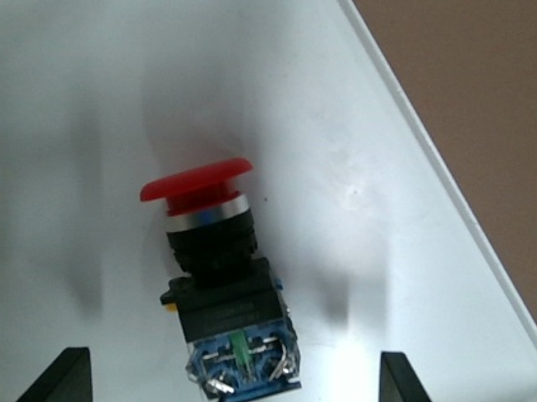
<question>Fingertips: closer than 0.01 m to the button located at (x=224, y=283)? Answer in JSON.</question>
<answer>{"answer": false}</answer>
